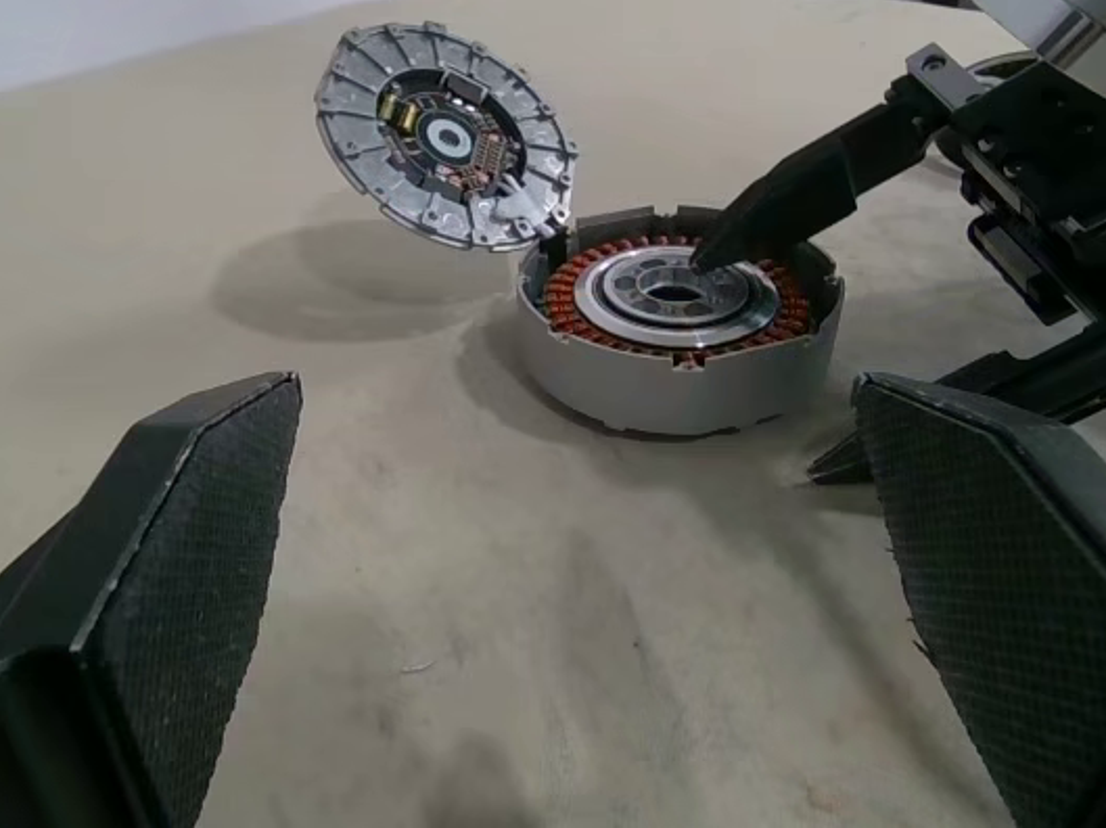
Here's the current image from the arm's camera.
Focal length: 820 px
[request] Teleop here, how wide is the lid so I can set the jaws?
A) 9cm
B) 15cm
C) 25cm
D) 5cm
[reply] A) 9cm
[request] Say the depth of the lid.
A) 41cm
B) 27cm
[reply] B) 27cm
